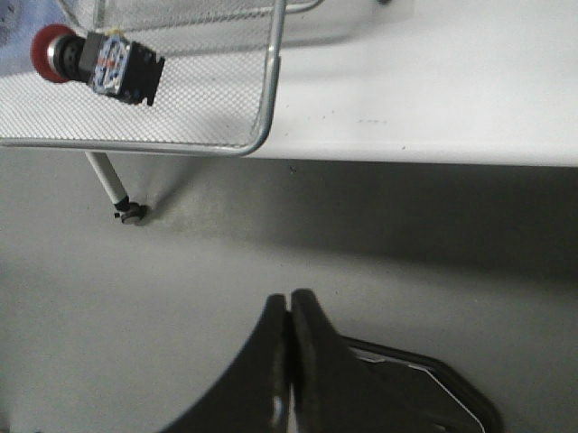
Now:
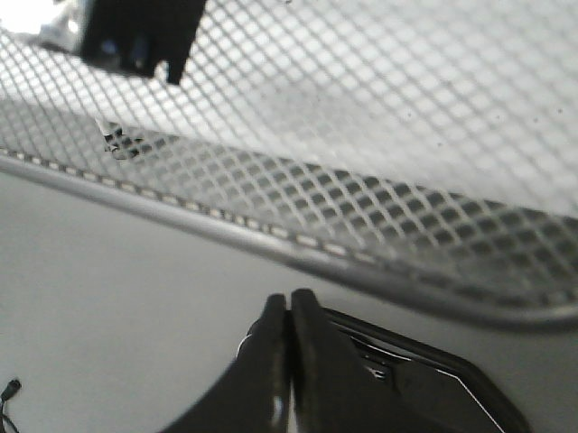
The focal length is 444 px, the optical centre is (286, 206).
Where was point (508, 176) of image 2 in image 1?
[317, 141]
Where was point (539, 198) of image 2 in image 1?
[332, 150]
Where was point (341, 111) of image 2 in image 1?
[239, 121]
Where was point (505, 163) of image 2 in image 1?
[315, 135]
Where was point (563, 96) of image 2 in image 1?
[335, 100]
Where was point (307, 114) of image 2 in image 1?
[223, 125]
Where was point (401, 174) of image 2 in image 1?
[271, 149]
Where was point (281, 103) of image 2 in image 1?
[209, 121]
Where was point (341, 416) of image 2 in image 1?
on the gripper
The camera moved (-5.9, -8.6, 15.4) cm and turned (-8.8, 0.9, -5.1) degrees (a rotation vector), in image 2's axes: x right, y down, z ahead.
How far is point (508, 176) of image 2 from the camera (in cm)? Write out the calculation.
Match in image 1: (317, 141)
Lens distortion: small
Without the rotation = (317, 141) rotated by (8.8, -0.9, 5.1) degrees = (320, 72)
Parallax in x = 320 - 508 = -188 px
Pixels from centre = 320 - 286 = 34 px
Depth = (focal length * move right - pixels from centre * move ahead) / parallax = (444 * (-5.9) - 34 * 15.4) / (-188) = (-2619.6 - 523.6) / (-188) = -3143.2 / (-188) = 16.7 cm
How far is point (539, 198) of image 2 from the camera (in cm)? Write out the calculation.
Match in image 1: (332, 150)
Lens distortion: small
Without the rotation = (332, 150) rotated by (8.8, -0.9, 5.1) degrees = (334, 83)
Parallax in x = 334 - 539 = -205 px
Pixels from centre = 334 - 286 = 48 px
Depth = (focal length * move right - pixels from centre * move ahead) / parallax = (444 * (-5.9) - 48 * 15.4) / (-205) = (-2619.6 - 739.2) / (-205) = -3358.8 / (-205) = 16.4 cm
